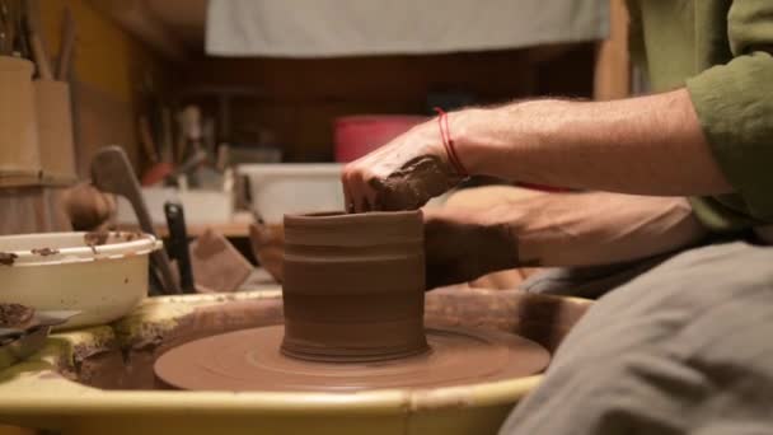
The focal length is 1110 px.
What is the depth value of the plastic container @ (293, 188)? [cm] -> 191.7
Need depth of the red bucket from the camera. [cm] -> 195.9
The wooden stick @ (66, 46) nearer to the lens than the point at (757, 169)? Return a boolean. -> False
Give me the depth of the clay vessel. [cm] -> 96.9
